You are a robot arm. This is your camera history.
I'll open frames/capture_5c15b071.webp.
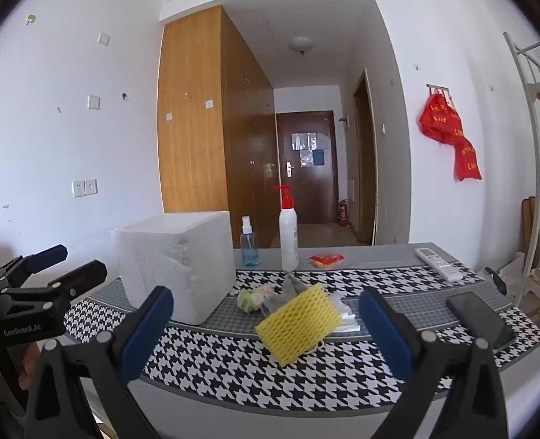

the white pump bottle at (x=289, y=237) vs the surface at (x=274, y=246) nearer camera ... the white pump bottle at (x=289, y=237)
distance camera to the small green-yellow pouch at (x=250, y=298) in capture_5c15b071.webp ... 346mm
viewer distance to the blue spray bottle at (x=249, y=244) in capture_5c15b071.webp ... 552mm
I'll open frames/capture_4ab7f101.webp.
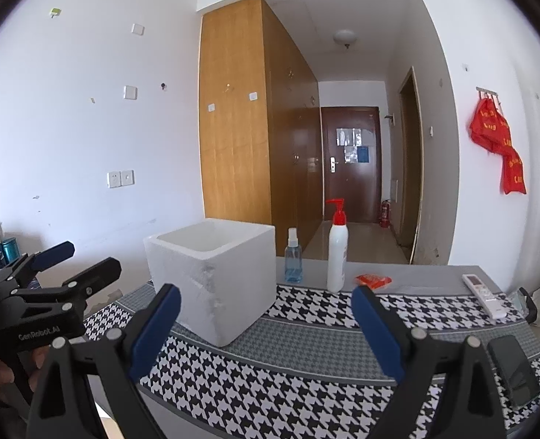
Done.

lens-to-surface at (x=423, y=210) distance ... 1715mm
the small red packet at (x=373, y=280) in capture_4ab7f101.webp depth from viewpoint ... 445mm
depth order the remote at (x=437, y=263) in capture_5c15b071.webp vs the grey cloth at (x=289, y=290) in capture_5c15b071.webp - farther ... the remote
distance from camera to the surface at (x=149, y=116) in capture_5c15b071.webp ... 1439mm
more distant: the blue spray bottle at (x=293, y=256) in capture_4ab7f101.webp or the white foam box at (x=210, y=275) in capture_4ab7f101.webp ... the blue spray bottle
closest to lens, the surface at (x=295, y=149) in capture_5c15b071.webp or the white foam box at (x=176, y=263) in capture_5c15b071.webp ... the white foam box at (x=176, y=263) in capture_5c15b071.webp
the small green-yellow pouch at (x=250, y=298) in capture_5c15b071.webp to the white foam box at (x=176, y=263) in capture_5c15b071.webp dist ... 131mm
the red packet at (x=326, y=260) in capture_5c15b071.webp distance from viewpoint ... 514mm
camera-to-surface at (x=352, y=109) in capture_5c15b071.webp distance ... 2719mm
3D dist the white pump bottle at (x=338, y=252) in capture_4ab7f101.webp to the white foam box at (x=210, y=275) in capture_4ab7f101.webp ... 267mm
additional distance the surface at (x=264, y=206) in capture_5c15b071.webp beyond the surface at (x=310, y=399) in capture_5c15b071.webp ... 2554mm
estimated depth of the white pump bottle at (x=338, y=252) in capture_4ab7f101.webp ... 435mm
